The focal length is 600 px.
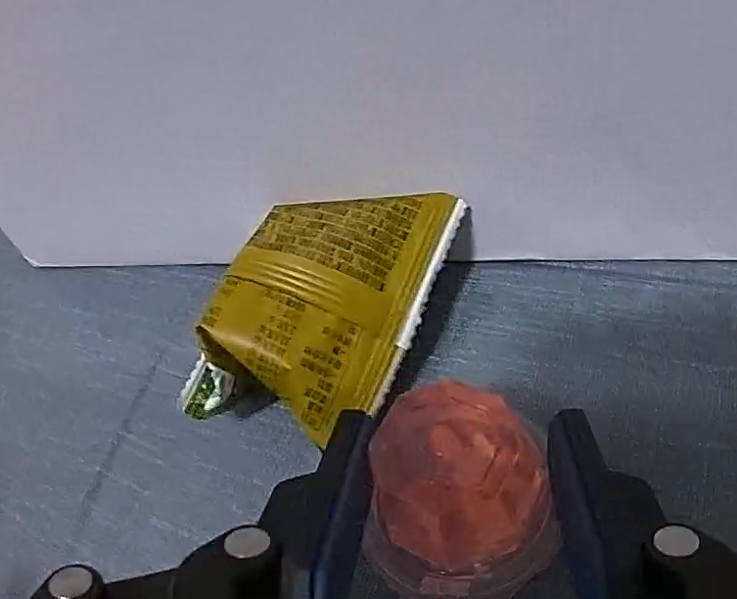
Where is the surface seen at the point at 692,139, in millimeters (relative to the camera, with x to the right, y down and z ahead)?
(71, -35, 116)

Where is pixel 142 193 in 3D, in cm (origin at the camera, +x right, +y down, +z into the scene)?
(-7.0, -3.1, 17.3)

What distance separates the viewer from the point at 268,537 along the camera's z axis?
3.30 inches

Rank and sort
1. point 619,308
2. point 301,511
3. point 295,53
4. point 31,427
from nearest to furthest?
point 301,511 < point 295,53 < point 619,308 < point 31,427

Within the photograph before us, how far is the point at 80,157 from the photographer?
16.5 cm

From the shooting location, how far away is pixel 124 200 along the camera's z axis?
177mm

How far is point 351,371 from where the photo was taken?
136mm

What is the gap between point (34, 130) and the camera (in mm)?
159

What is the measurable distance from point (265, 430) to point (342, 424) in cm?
4.5

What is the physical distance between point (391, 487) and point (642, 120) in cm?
9.2

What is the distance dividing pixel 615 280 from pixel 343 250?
0.072 metres

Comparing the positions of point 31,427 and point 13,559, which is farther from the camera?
point 31,427

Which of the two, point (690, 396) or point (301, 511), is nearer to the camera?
point (301, 511)

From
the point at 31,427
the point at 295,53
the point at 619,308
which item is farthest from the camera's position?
the point at 31,427

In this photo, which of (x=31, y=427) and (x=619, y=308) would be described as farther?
(x=31, y=427)

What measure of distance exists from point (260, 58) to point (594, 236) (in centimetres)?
9.4

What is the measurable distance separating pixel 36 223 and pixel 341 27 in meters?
0.152

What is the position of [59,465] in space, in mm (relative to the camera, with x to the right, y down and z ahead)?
(-98, 51, 166)

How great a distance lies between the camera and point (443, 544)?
0.105 metres

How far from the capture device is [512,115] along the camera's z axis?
12.3 centimetres

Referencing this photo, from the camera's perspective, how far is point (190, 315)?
0.613 feet

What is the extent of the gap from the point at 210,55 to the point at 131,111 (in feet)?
0.110

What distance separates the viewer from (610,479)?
0.300 feet
